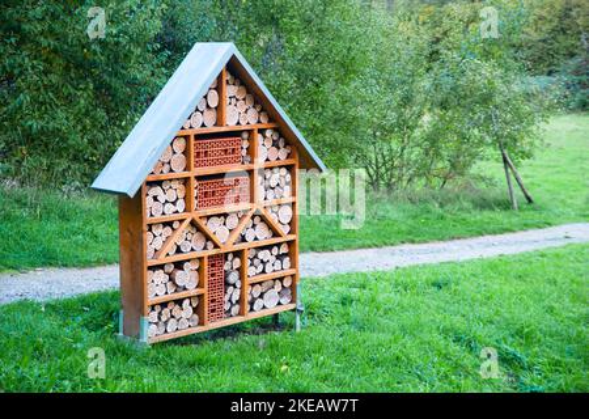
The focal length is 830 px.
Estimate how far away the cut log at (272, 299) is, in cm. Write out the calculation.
Endpoints: (270, 289), (270, 308)
Actual size ≈ 22.4 cm
Size in the image = 308 − 289 = 19 px
Depth = focal length × actual size ÷ size in the image = 830 × 22.4 ÷ 19 = 978.5 cm
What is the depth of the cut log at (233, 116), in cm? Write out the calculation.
Endpoints: (232, 105), (232, 125)
Actual size ≈ 22.6 cm
Size in the image = 125 − 105 = 20 px
Depth = focal length × actual size ÷ size in the image = 830 × 22.6 ÷ 20 = 937.9 cm
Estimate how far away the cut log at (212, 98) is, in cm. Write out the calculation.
Endpoints: (212, 89), (212, 108)
Actual size ≈ 20.1 cm
Size in the image = 108 − 89 = 19 px
Depth = focal length × actual size ÷ size in the image = 830 × 20.1 ÷ 19 = 878.1 cm
